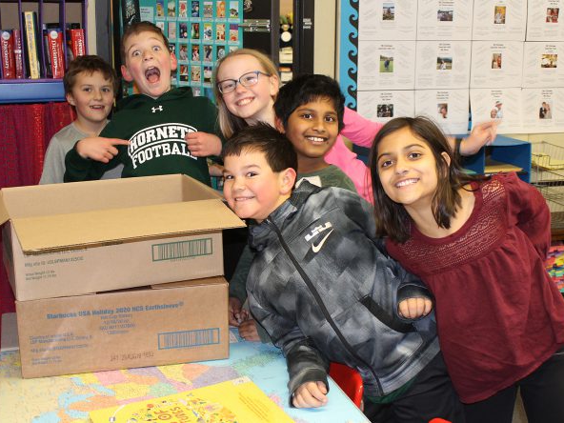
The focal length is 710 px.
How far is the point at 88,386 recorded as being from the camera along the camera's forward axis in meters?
1.41

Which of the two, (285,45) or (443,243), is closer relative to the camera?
(443,243)

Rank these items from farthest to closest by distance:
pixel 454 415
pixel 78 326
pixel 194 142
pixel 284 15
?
pixel 284 15 → pixel 194 142 → pixel 454 415 → pixel 78 326

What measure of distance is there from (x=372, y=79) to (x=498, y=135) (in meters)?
0.69

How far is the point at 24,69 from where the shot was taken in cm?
242

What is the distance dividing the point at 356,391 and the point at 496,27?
7.60 ft

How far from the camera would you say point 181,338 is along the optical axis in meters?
1.49

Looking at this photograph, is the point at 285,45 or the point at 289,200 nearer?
the point at 289,200

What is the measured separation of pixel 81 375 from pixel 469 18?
250cm

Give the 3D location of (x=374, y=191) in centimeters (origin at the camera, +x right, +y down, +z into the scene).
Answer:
(22, -5, 166)

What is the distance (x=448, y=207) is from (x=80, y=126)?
4.46 ft

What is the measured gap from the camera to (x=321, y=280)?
1.53 metres

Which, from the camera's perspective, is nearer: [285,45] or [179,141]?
[179,141]

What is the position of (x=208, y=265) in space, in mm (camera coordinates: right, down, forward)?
(-156, 113, 1499)

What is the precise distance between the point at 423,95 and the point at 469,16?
0.40m

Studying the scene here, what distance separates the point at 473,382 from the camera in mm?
1642

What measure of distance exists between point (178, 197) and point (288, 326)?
0.48m

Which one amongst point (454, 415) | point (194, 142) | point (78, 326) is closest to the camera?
point (78, 326)

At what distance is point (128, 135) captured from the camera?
2092mm

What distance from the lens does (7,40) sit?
2.39 metres

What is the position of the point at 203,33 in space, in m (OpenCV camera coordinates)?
(-0.31, -0.70, 2.81)

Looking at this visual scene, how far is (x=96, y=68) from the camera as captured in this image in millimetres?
2379

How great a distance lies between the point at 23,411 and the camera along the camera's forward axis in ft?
4.34
